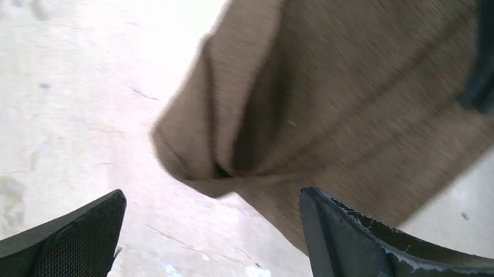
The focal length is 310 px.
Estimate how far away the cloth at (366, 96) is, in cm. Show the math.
Physical size ≈ 16.9 cm
Edges: (223, 14), (476, 159)
Size in pixels = sqrt((476 - 223)^2 + (159 - 14)^2) = 292 px
Depth = focal length * physical size / size in pixels = 310 * 16.9 / 292 = 17.9 cm
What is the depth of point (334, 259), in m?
0.115
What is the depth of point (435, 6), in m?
0.166
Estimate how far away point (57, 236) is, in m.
0.091
